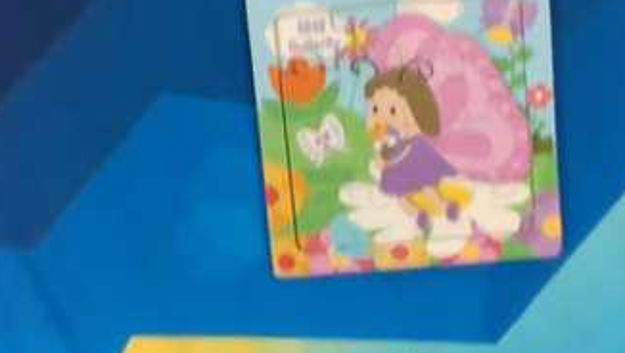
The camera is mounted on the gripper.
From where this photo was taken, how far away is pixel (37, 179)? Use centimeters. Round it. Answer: 45 cm
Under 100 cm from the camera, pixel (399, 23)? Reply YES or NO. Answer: YES
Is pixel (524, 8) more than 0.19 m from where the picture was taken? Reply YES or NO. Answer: YES
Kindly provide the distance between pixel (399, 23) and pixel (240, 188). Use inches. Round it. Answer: 5 in
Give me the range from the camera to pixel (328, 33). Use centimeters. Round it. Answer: 42 cm
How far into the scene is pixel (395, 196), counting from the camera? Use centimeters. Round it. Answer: 44 cm
